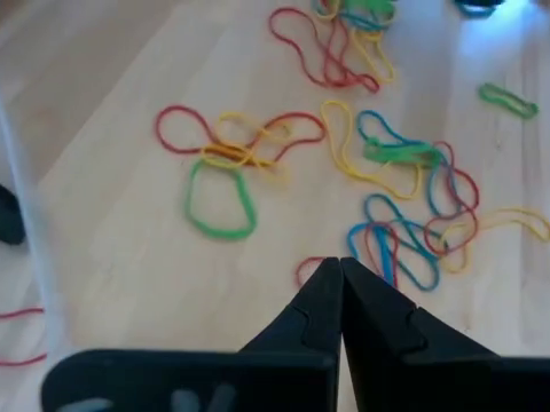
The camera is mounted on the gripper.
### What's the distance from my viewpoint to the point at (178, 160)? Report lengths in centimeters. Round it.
28

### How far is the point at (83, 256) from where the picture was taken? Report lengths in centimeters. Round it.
24

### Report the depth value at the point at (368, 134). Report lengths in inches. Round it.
13

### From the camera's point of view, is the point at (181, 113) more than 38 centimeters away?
no

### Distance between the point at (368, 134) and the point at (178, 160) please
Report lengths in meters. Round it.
0.17

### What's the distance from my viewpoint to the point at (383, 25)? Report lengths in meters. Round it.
0.40

